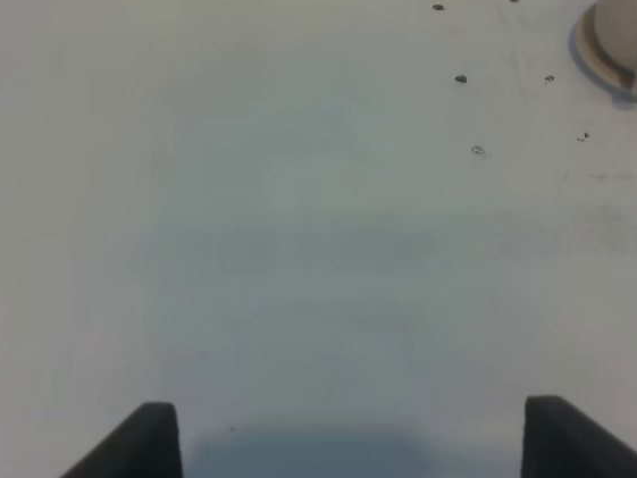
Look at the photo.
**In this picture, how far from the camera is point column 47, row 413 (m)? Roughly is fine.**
approx. 0.33 meters

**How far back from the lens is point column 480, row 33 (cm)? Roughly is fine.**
approx. 48 centimeters

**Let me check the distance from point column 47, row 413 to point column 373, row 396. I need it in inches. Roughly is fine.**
approx. 6 inches

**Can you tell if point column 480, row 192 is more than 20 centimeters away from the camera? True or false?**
true

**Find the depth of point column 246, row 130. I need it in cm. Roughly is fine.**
approx. 43 centimeters

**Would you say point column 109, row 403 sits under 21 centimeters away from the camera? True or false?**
false

